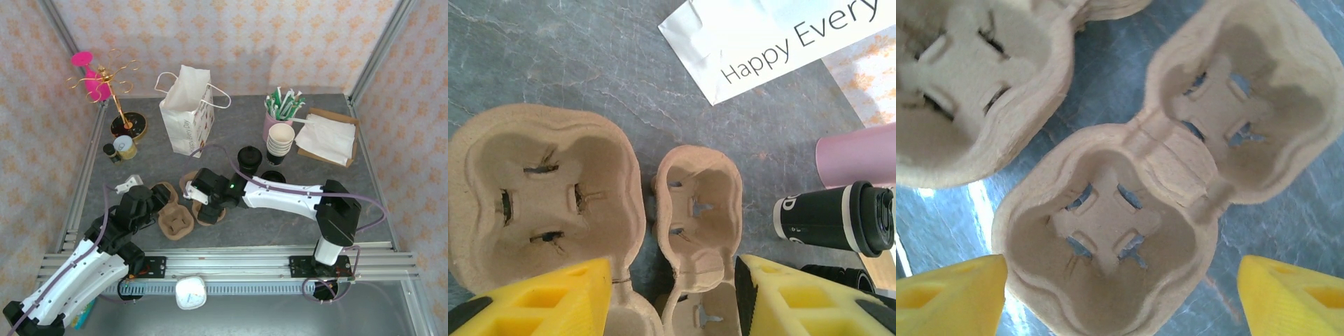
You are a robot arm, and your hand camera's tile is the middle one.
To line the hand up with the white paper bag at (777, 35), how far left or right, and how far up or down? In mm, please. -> Right: 93 mm; up: 73 mm
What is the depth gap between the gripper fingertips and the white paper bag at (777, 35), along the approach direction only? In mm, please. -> 205 mm
